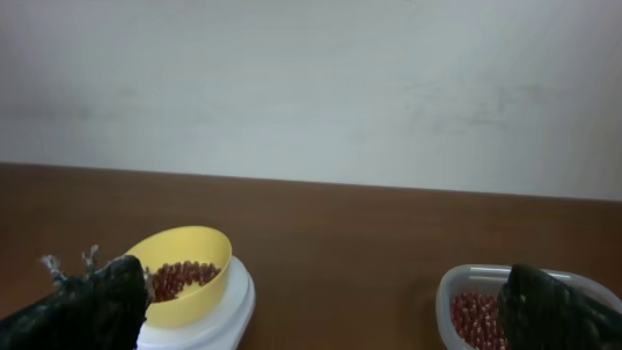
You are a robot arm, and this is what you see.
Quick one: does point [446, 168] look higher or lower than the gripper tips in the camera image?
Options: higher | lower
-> higher
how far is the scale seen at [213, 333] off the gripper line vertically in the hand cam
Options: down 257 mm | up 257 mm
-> down 257 mm
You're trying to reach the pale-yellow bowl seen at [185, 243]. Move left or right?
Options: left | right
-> left
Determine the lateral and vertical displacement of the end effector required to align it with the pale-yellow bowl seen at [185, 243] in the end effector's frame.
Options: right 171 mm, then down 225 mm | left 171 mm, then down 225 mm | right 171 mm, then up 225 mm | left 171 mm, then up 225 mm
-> left 171 mm, then down 225 mm
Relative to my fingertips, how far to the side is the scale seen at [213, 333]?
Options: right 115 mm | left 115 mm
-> left 115 mm
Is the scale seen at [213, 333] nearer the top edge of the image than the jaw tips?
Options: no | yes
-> no
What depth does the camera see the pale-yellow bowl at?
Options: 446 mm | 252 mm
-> 446 mm
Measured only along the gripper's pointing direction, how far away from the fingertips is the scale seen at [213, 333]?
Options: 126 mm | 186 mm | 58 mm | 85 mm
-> 186 mm
